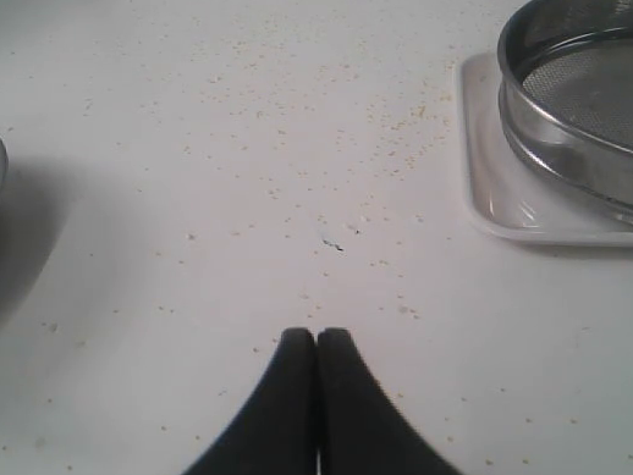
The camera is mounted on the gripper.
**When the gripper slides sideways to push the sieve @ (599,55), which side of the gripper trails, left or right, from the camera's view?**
left

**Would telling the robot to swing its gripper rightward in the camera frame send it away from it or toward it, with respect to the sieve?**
toward it

